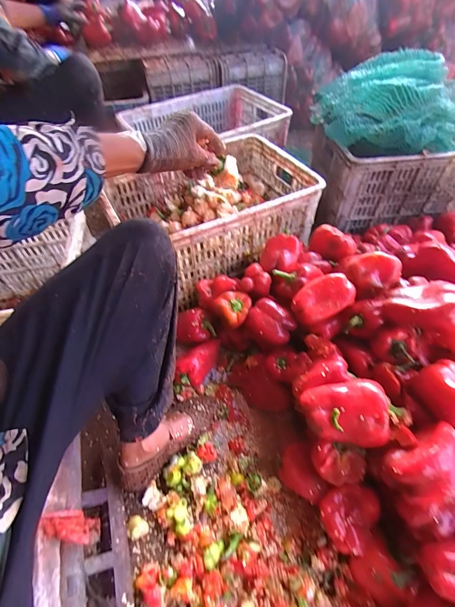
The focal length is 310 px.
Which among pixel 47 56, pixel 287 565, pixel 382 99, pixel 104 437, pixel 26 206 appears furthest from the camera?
pixel 47 56

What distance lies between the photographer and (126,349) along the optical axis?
43.1cm

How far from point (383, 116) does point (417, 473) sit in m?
0.864

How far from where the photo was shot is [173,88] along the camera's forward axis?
1.226 metres

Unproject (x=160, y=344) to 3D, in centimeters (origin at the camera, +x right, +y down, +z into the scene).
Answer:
(-10.8, 6.7, 49.6)

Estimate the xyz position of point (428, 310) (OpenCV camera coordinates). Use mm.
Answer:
(332, 12, 508)

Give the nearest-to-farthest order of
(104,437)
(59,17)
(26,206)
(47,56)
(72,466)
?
(26,206) < (72,466) < (104,437) < (47,56) < (59,17)

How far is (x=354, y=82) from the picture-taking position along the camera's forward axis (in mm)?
872

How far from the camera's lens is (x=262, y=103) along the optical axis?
42.69 inches

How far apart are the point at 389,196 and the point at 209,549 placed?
98.0cm

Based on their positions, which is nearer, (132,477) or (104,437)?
(132,477)

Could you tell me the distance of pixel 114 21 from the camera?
4.125 feet

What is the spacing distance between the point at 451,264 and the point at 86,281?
0.716 m

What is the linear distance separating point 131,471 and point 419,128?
1040 mm

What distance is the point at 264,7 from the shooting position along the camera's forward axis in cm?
117.2

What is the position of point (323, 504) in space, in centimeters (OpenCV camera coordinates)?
(16.1, 33.7, 51.5)

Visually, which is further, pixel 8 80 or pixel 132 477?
pixel 8 80

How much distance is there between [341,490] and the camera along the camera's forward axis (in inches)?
20.49

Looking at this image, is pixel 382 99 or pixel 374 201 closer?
pixel 382 99

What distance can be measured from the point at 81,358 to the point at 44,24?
5.249ft

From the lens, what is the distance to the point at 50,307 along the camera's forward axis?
0.391 m

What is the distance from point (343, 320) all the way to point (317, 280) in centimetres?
9.6

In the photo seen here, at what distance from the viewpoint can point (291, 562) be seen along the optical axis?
1.673 ft
